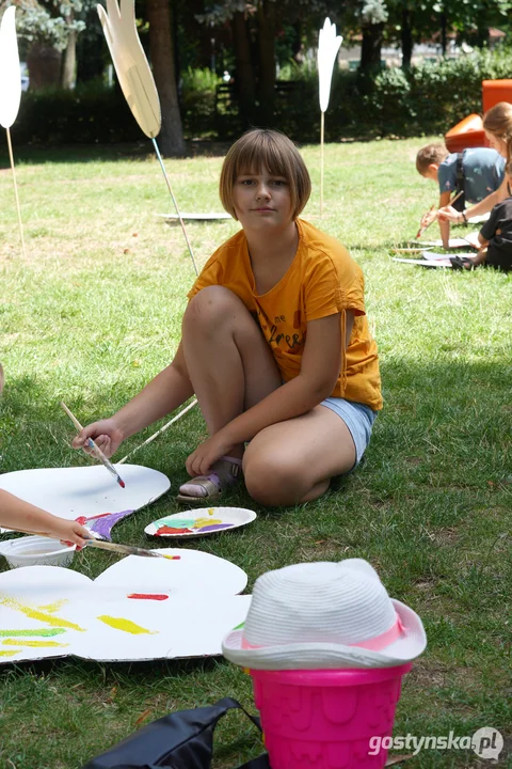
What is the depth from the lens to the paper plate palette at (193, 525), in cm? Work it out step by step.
Edge pixels: (144, 530), (256, 514)
Actual size parallel to the image plane ≈ 30.7 cm
Size in the image = √((256 - 144)² + (530 - 514)²) = 113 px
Focal length ≈ 1650 px
Distance from the camera = focal length × actual size / size in the image = 1650 × 30.7 / 113 = 448.3 cm
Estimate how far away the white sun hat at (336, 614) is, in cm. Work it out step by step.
Edge pixels: (222, 641), (426, 637)
Actual size parallel to the image plane ≈ 28.0 cm
Size in the image = √((426 - 222)² + (641 - 637)²) = 204 px
Distance from the camera = focal length × actual size / size in the image = 1650 × 28.0 / 204 = 226.5 cm
